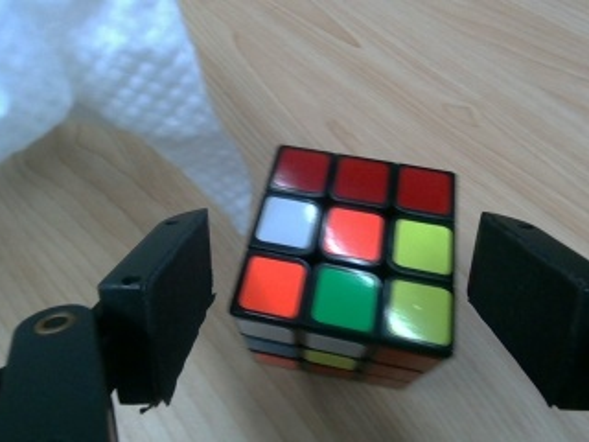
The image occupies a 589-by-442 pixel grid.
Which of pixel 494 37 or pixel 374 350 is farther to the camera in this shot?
pixel 494 37

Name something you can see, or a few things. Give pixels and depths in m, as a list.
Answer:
- multicoloured puzzle cube (345,264): 0.103 m

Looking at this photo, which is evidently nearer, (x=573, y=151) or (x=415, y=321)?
(x=415, y=321)

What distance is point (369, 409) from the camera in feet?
0.450

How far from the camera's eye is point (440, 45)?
23.3 cm

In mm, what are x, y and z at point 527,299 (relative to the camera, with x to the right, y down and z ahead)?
(48, 16, 81)

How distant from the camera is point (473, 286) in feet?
0.336

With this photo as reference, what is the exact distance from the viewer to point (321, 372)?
13.8 centimetres

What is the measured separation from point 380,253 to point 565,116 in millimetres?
166

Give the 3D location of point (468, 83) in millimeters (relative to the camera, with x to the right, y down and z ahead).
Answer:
(95, -75, 216)

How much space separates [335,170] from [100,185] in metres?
0.130

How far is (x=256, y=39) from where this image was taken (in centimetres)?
23.9

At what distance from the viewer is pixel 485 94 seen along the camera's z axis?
0.212 meters

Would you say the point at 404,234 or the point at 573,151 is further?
the point at 573,151

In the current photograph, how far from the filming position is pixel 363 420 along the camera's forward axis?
0.135 m

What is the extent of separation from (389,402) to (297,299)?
0.067 metres

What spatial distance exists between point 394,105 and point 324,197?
0.118 m

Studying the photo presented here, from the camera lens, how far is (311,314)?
0.097m
